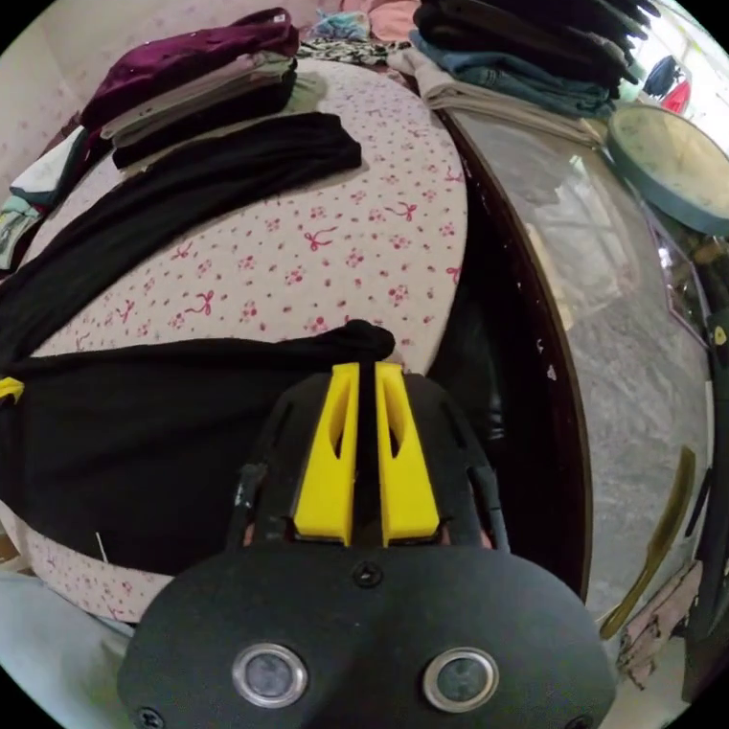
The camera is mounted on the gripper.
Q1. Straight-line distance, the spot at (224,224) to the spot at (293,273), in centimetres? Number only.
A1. 10.9

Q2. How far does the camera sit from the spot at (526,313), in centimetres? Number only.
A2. 22.5

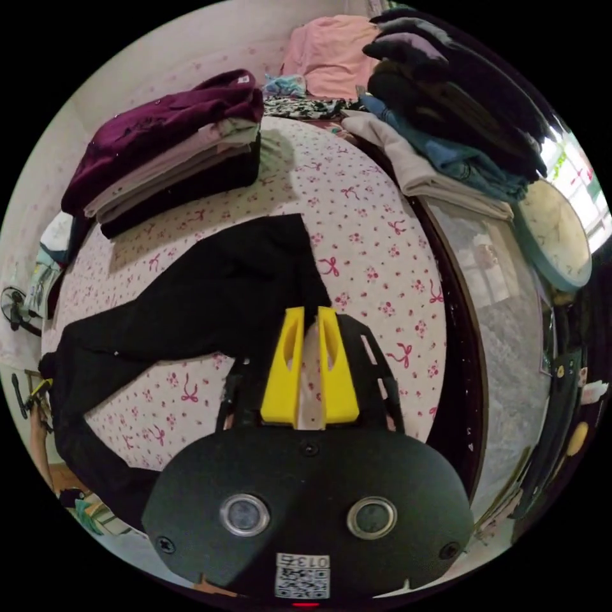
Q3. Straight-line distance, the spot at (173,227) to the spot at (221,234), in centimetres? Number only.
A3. 11.1

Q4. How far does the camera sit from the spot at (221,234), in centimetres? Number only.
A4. 18.6

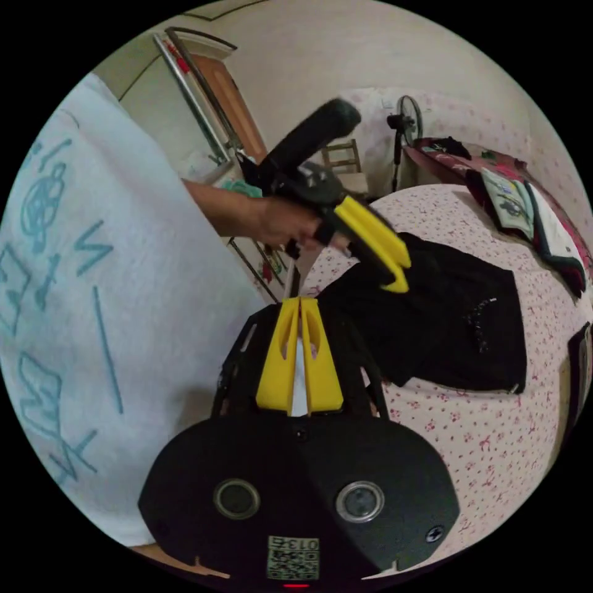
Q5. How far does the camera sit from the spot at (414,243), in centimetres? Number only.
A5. 35.7

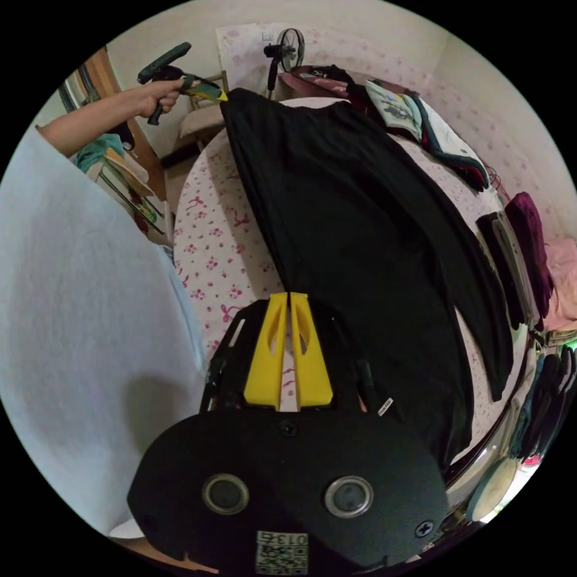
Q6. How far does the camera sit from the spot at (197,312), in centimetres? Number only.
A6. 19.7

